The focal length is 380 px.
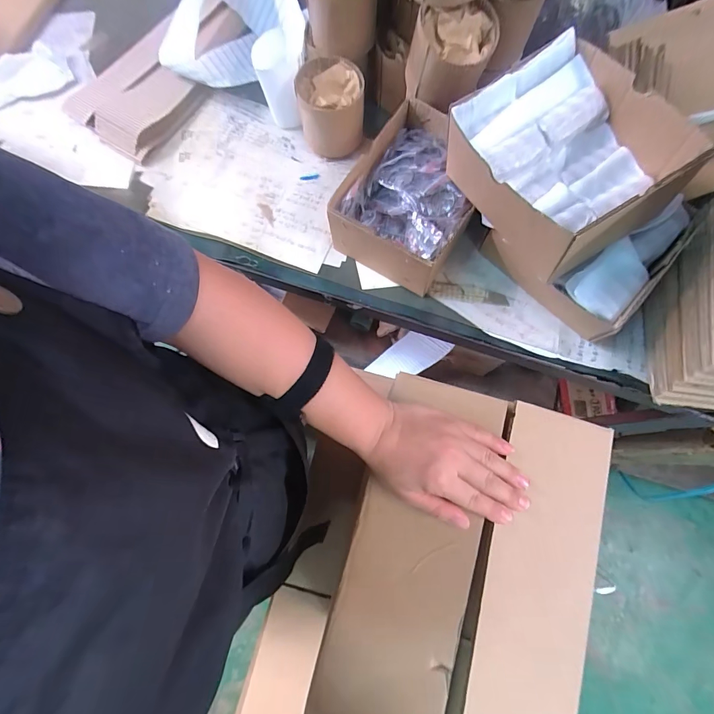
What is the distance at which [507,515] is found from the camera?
13.25 inches

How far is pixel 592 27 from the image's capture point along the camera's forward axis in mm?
503

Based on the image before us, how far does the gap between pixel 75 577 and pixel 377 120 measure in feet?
2.197

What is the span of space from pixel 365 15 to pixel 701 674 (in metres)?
1.750

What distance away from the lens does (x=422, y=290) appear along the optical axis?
1.677ft

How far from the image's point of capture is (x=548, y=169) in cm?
41.5

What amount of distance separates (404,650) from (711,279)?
513 mm

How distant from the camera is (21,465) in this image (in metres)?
0.119

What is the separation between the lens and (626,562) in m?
1.112

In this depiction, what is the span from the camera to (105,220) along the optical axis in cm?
22.3

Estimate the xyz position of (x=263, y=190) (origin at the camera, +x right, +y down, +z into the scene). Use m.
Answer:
(-0.139, -0.248, 0.575)

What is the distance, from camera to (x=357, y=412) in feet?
1.066

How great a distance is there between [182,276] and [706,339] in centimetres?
52.9

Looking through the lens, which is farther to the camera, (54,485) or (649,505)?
(649,505)

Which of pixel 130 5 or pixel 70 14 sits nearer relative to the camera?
pixel 70 14

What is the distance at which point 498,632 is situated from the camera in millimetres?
338

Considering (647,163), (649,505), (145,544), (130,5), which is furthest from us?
(649,505)

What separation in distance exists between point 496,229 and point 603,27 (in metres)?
0.326

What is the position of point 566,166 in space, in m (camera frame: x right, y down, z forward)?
(0.229, -0.208, 0.417)

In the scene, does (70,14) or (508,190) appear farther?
(70,14)

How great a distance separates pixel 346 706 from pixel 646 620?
121.9cm

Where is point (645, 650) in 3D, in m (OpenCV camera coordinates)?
(0.835, 0.848, 1.059)

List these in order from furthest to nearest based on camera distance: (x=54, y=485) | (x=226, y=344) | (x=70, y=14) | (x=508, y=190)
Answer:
(x=70, y=14)
(x=508, y=190)
(x=226, y=344)
(x=54, y=485)
